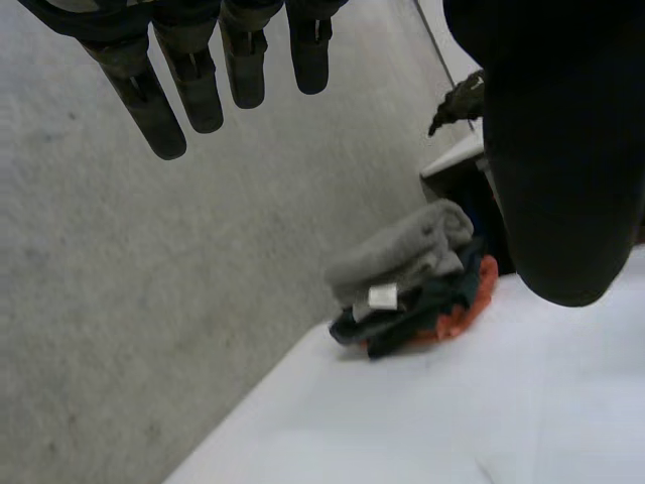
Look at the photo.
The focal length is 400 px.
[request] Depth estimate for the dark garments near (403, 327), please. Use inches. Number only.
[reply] 22.8
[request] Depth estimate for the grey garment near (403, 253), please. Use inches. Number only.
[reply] 22.0
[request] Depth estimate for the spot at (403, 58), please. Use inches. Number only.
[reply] 78.9
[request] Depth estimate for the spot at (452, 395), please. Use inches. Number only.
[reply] 18.3
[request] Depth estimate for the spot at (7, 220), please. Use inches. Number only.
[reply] 22.1
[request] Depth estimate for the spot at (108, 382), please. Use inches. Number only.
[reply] 23.6
